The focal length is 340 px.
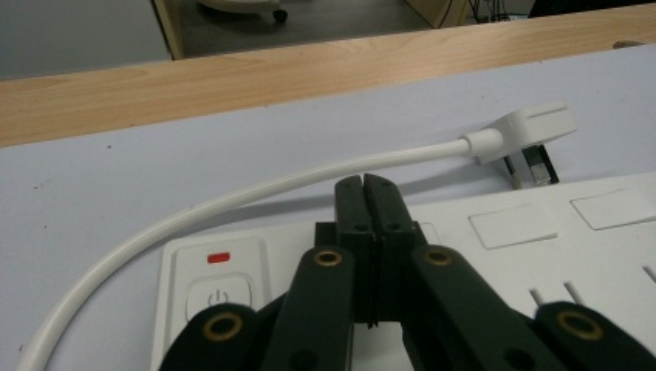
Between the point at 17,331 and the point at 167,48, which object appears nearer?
the point at 17,331

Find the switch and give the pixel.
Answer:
(218,297)

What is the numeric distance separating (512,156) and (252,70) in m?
0.189

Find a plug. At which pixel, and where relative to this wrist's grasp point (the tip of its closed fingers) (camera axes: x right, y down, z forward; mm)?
(525, 132), offset (76, -31, 31)

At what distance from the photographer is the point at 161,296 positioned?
9.9cm

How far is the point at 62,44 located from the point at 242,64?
1.216m

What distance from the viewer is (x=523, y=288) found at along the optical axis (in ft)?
0.350

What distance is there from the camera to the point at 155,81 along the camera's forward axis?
9.47 inches

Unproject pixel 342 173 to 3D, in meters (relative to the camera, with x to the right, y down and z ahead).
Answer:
(0.006, -0.005, 0.141)

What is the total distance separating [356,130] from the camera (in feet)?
0.612

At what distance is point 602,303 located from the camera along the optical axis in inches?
4.13

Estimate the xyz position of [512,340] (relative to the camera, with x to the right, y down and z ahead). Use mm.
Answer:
(27, 23, 49)

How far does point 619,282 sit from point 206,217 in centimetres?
15.0

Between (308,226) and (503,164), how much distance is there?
0.117 m

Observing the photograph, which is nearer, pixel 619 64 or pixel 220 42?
pixel 619 64

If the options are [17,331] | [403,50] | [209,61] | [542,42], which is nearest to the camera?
[17,331]

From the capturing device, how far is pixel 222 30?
1.541 m

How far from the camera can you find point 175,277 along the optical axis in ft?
0.332

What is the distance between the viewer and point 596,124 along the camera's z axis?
7.94 inches
